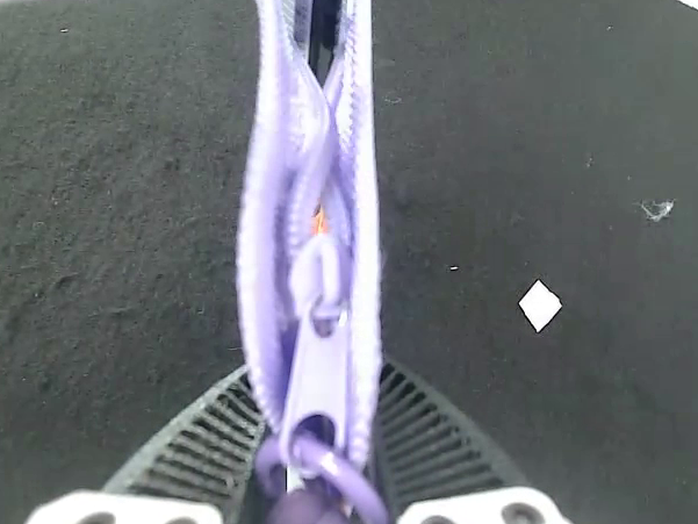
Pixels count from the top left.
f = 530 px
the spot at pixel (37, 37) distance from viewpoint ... 288 mm
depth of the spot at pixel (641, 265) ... 323 mm
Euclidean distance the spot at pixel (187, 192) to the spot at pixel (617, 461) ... 283 mm
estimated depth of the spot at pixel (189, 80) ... 296 mm
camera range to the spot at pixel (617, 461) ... 300 mm
